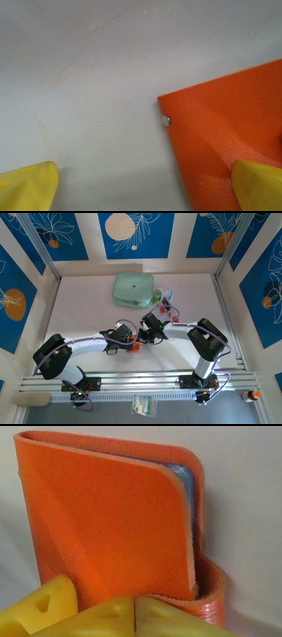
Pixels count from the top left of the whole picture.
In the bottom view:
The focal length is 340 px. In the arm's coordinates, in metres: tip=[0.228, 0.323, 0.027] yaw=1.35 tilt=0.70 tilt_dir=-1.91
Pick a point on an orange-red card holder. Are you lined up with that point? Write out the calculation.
Orange-red card holder: at (106, 519)
Going straight down, the gripper lands at: (169, 583)
Offset right in the image ≈ -0.014 m
Offset up in the image ≈ 0.022 m
Image right, in the arm's axes = (cos(yaw), sin(yaw)) = (cos(1.35), sin(1.35)) = (0.219, 0.976)
Image up, in the arm's axes = (-sin(yaw), cos(yaw)) = (-0.976, 0.219)
Move = offset right · image right + offset up · image up = -0.014 · (0.219, 0.976) + 0.022 · (-0.976, 0.219) = (-0.025, -0.009) m
Target = tip + move = (0.228, 0.323) + (-0.025, -0.009) = (0.203, 0.314) m
Length of the move = √((-0.025)² + (-0.009)²) = 0.027 m
Lined up (within 0.02 m)? 0.027 ≥ 0.02, so no
